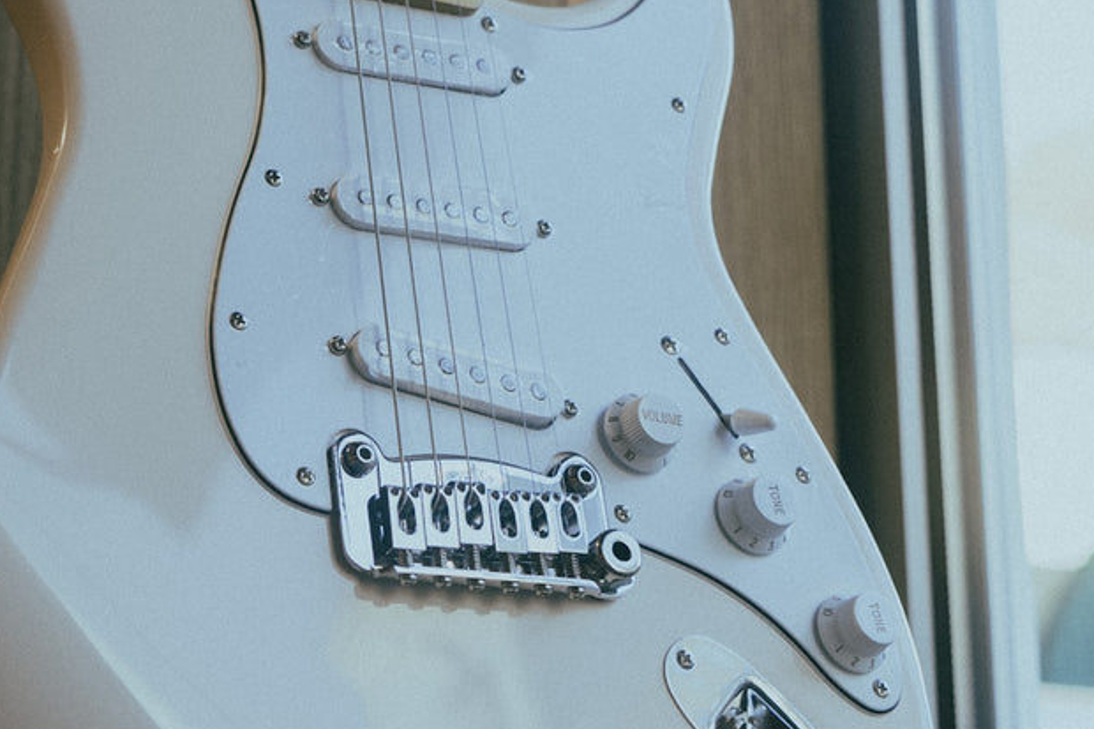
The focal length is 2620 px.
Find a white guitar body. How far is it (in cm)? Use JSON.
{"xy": [253, 429], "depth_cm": 77.8}
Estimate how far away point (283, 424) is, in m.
0.784
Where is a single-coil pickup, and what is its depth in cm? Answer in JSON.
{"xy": [454, 376], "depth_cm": 81.8}
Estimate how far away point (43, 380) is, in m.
0.756
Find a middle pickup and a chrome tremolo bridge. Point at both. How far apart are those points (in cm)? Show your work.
Middle pickup: at (431, 212), depth: about 85.0 cm
Chrome tremolo bridge: at (475, 521), depth: about 79.0 cm
Offset in the image plane: about 9.4 cm
Depth offset = 85.0 - 79.0 = 6.0 cm
Straight-line distance = sqrt(offset in the image plane^2 + depth offset^2) = sqrt(9.4^2 + 6.0^2) = 11.2 cm
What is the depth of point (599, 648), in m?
0.788
